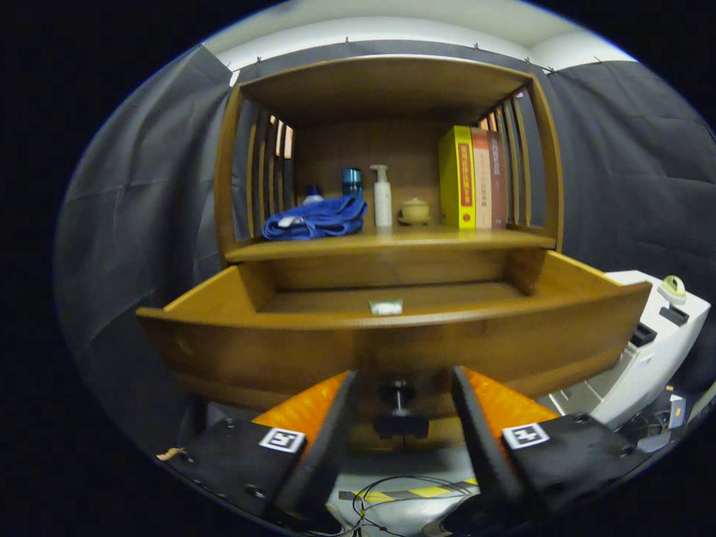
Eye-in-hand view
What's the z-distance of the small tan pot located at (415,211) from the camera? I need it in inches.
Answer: About 22.8 inches.
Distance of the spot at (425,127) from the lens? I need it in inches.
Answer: About 23.4 inches.
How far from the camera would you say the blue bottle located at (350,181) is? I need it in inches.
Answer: Maybe 23.8 inches.
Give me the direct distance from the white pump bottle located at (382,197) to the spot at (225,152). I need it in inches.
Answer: It's about 16.3 inches.
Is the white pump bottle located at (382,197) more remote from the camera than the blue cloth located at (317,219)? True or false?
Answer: true
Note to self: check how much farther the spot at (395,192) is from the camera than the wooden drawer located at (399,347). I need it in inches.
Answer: That's about 20.4 inches.
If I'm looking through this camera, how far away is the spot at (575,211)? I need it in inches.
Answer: Somewhere near 36.0 inches.
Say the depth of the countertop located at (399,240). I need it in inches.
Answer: Depth: 14.3 inches.
